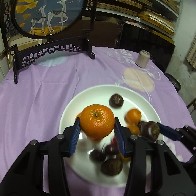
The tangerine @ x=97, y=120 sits 10.1cm from the camera.
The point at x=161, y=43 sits 92.7cm from the camera.
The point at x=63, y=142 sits 7.2cm from the camera.
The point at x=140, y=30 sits 81.5cm from the camera.
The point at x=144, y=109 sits 25.2cm from the camera.
